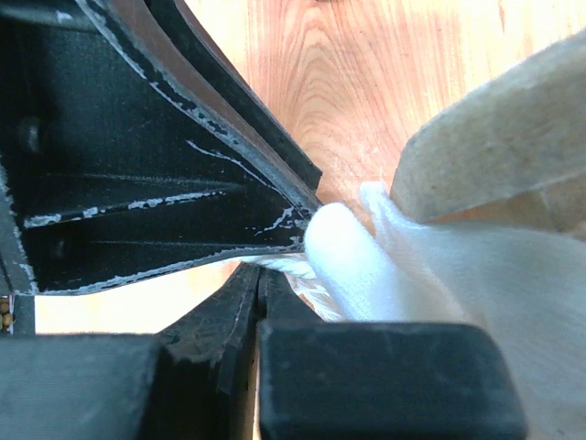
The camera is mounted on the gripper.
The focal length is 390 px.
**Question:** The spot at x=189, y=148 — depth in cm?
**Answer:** Looks like 8.9 cm.

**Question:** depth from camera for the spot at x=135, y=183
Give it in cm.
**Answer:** Somewhere near 9.0 cm.

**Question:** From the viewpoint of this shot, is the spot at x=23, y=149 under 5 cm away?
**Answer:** no

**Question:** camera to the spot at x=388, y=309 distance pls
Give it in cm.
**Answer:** 8.1 cm or so.

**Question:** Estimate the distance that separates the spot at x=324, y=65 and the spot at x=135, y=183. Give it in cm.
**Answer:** approx 12.9 cm

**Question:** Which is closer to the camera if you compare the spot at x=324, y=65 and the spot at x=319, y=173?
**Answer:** the spot at x=319, y=173

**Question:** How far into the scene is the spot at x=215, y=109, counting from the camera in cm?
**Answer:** Around 8.1 cm.

